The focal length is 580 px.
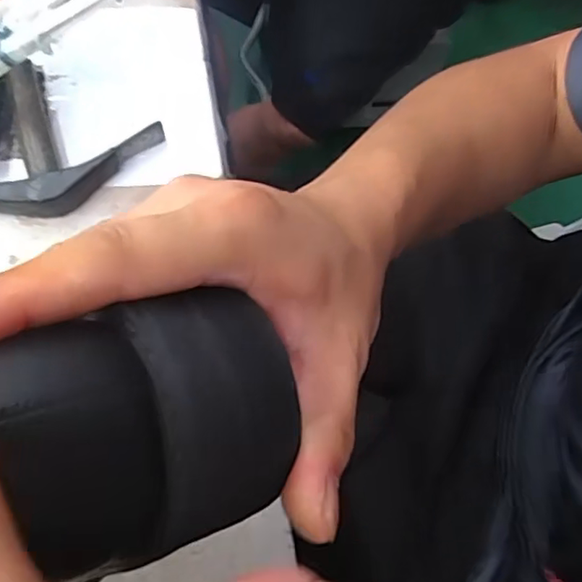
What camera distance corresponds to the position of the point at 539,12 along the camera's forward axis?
5.042 ft

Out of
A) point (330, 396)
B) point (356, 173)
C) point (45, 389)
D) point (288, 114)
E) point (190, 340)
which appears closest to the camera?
point (45, 389)

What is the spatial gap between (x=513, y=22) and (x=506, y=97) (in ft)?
4.62

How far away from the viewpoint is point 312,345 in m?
0.19

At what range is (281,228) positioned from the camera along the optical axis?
18.0 centimetres

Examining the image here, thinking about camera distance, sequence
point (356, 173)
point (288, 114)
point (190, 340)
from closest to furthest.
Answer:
point (190, 340)
point (356, 173)
point (288, 114)

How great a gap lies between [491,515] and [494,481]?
2.4cm

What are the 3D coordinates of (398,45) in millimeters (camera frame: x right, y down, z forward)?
(160, -369, 878)

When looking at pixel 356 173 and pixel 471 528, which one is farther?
pixel 471 528

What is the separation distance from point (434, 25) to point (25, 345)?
0.90 m

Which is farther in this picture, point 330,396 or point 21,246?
point 21,246

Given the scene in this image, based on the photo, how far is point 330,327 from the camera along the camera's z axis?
0.20 m

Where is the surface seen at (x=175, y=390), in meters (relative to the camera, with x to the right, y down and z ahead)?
(-0.029, 0.025, 0.146)

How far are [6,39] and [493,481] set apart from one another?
18.37 inches

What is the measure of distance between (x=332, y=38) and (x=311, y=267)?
812 mm

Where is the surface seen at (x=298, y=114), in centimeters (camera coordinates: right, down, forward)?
(1.0, -25.9, 85.5)

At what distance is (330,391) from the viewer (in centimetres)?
18.7

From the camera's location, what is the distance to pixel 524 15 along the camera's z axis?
153.6 cm

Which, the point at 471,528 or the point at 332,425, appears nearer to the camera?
the point at 332,425

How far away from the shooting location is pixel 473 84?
35.2cm

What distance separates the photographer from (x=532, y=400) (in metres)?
0.45

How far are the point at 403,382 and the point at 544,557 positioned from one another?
0.619 feet

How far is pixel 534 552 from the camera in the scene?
1.340ft
